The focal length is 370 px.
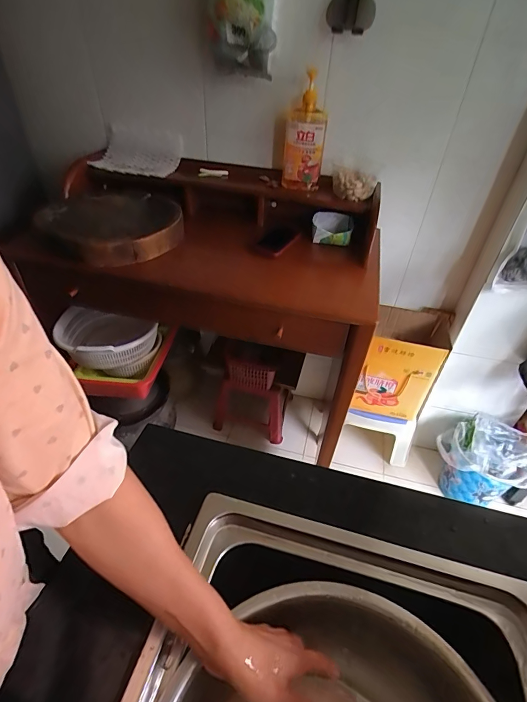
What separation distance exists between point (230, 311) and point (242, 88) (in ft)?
1.917

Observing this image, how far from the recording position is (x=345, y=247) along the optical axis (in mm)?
1011

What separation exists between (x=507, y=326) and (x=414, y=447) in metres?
0.624

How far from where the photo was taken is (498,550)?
444 millimetres

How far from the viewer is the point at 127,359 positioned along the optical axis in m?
1.022

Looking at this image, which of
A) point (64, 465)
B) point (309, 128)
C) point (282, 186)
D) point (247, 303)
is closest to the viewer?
point (64, 465)

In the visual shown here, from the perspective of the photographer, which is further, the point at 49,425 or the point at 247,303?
the point at 247,303

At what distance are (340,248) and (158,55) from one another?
0.705m

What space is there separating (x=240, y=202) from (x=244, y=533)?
0.881 metres

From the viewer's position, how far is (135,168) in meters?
1.107

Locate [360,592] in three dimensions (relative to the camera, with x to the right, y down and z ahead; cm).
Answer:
(10.8, 27.0, 41.8)

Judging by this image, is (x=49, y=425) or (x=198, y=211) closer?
(x=49, y=425)

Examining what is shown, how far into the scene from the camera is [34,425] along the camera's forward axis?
0.256m

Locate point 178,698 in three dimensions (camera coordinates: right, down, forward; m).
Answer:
(-0.081, 0.329, 0.354)

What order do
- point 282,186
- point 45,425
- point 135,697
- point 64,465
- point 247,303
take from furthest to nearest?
point 282,186
point 247,303
point 135,697
point 64,465
point 45,425

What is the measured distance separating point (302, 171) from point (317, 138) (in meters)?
0.090

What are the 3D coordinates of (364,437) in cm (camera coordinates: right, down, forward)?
(38.4, 32.9, 142.8)

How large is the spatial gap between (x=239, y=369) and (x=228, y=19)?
2.926ft

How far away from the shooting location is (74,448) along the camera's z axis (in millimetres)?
294

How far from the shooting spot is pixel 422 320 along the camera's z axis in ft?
4.012

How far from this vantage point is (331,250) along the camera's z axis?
1.036 m

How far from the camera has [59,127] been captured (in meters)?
1.108

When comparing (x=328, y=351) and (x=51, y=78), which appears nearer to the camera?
(x=328, y=351)
